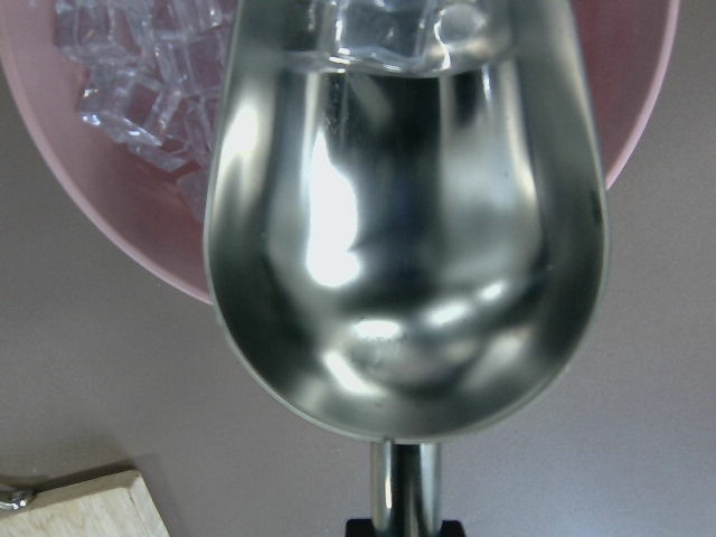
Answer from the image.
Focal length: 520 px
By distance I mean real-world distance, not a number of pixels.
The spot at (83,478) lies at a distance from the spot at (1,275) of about 0.125 meters.
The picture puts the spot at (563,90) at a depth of 0.149 meters.
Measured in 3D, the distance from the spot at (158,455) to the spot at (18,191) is 0.162 meters.
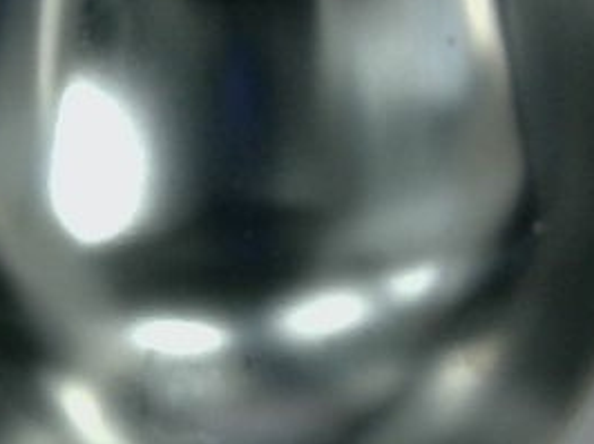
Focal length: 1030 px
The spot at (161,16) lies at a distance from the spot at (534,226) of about 0.059 meters.
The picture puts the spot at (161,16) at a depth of 0.146 meters.
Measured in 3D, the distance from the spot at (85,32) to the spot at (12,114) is 0.016 meters.
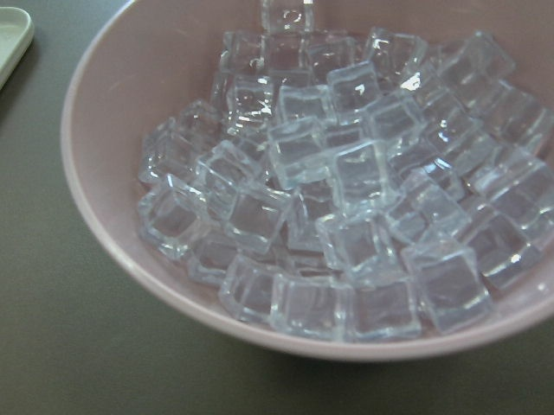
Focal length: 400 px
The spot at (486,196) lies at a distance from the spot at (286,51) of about 0.127 meters.
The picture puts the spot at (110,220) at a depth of 0.146 meters.
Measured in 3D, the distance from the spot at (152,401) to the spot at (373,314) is 0.109 meters.
